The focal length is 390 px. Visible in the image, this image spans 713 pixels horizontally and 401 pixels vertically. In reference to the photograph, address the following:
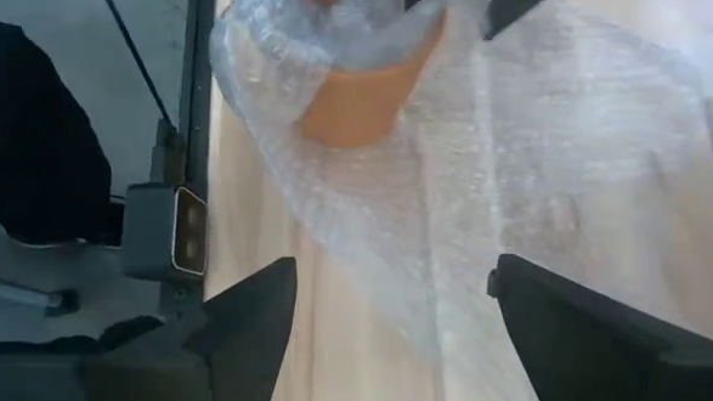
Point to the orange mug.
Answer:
(357, 91)

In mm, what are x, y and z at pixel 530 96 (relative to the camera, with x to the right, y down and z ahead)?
(128, -77, 291)

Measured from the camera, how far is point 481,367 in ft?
0.780

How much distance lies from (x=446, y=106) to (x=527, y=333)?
0.714 ft

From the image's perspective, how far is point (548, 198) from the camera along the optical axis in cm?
27.1

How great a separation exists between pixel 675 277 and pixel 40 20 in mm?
1415

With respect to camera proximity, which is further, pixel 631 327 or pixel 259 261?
pixel 259 261

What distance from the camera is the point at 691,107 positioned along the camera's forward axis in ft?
0.985

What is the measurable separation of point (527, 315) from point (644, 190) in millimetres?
253

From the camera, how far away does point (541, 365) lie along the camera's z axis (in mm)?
85

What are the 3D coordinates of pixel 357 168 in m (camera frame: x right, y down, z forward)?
(0.001, -0.022, 0.265)

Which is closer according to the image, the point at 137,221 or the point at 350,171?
the point at 137,221

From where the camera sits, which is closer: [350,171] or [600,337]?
[600,337]

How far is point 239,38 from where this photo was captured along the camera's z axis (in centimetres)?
16.7

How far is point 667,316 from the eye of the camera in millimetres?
255

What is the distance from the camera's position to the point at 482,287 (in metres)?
0.251

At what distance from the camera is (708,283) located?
264mm

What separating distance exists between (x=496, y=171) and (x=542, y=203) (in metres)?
0.038
